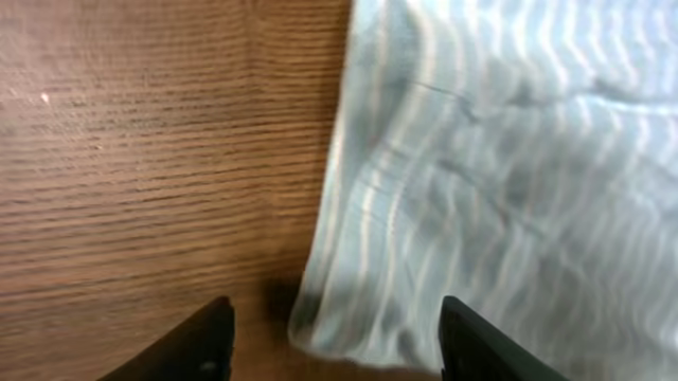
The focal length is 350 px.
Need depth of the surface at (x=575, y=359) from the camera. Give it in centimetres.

Looks like 15.0 centimetres.

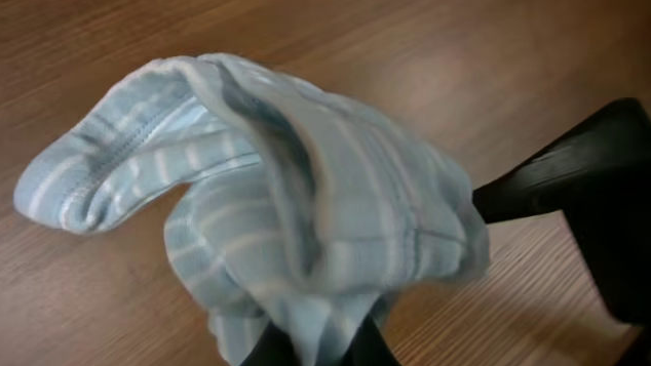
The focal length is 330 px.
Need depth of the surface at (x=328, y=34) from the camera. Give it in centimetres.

Looks like 30.2 centimetres.

